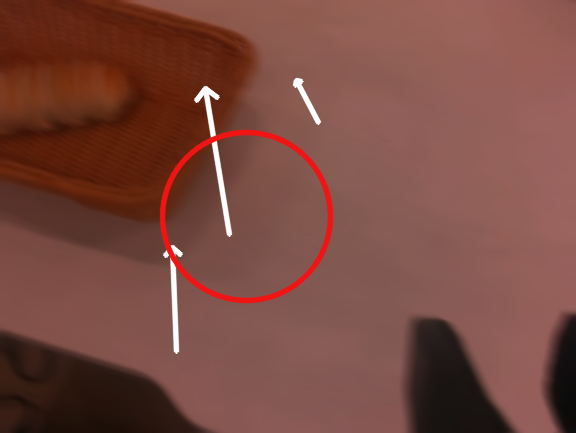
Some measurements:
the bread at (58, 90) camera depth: 48.1 cm
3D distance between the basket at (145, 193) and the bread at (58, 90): 15.9 cm
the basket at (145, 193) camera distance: 39.6 cm
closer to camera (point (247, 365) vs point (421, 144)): Point (247, 365)
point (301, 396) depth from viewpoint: 40.8 cm
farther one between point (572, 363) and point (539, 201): Point (539, 201)
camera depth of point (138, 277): 45.4 cm
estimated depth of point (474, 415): 8.7 cm
